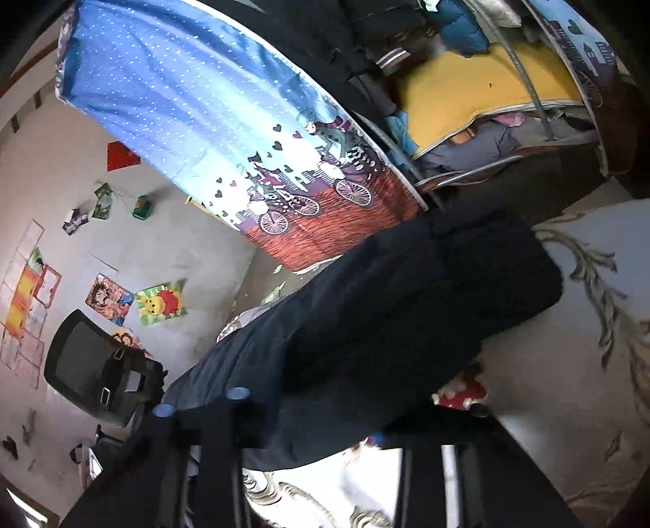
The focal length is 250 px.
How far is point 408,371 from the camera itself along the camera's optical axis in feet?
0.268

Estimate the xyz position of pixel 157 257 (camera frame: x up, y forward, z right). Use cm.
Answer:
(19.7, 161.9, -125.7)

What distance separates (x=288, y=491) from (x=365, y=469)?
78mm

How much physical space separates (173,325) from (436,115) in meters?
1.978

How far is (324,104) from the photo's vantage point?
16.51 inches

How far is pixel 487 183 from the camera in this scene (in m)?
0.529

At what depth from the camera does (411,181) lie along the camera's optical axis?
1.958ft

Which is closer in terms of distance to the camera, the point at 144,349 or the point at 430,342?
the point at 430,342

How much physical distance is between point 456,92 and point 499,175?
0.249 m

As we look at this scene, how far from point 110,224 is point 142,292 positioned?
616 millimetres

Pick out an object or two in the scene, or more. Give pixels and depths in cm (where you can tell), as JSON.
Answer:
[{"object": "clothes rack", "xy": [487, 101], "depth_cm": 37.3}, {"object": "pale patterned bedsheet", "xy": [588, 365]}]

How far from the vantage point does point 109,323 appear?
1.315m

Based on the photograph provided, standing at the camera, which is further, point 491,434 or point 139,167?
point 139,167

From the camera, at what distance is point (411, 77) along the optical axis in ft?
1.631

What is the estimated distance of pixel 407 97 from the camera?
0.527 meters

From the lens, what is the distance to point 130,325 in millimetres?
1419

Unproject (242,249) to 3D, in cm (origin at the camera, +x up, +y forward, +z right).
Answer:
(28.7, 209.4, -68.4)

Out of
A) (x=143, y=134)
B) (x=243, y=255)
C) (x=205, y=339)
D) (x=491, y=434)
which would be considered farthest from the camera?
(x=243, y=255)
